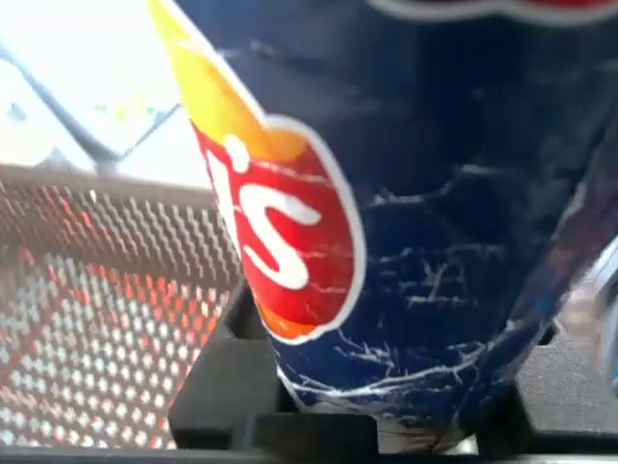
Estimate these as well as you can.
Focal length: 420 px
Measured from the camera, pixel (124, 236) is 333 millimeters away.
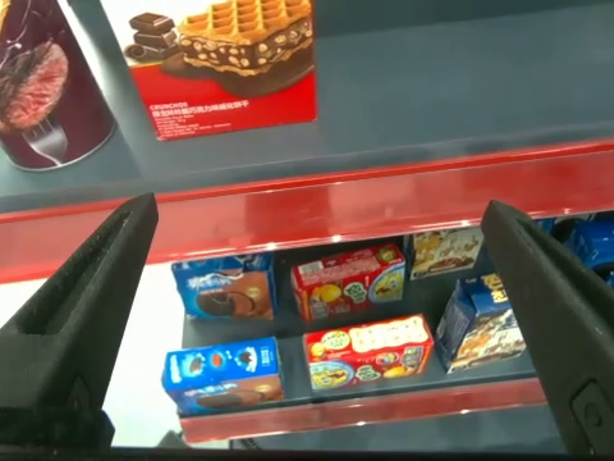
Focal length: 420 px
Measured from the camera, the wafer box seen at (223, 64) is 198 millimeters away.
